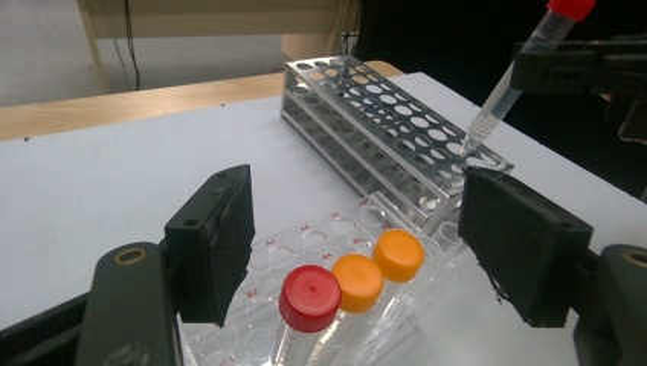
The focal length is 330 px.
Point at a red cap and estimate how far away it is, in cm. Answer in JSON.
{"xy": [310, 293], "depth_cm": 11.2}
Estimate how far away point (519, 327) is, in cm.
26.0
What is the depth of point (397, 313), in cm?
17.9
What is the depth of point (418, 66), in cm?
133.1
